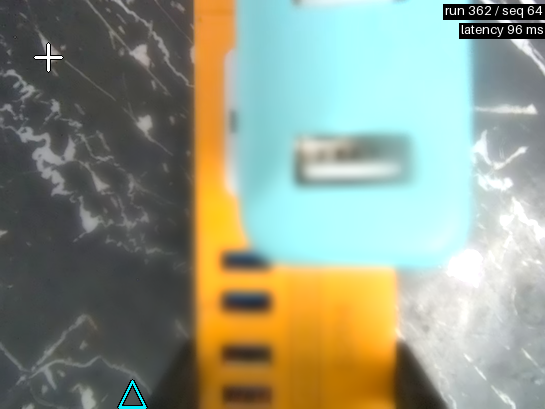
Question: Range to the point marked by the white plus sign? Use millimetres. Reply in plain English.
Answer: Estimated at 114 millimeters.

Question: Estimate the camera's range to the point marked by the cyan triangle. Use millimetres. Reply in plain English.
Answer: Estimated at 123 millimeters.

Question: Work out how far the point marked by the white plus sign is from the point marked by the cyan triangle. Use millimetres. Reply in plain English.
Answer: Straight line: 106 millimeters.

